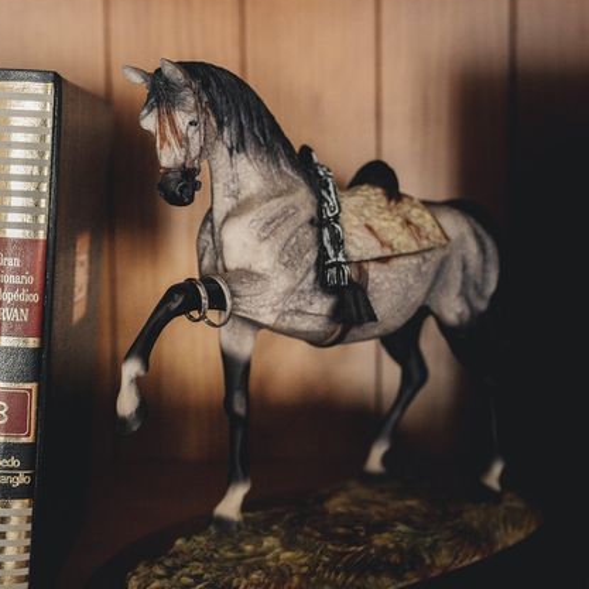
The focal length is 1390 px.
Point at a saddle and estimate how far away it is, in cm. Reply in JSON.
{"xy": [363, 229], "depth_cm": 62.6}
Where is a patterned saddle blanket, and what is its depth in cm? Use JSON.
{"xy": [386, 225], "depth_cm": 63.3}
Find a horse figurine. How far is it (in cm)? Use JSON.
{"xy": [294, 259], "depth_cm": 60.5}
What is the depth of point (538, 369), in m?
0.76
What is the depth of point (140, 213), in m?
0.78
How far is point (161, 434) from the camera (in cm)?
78.5
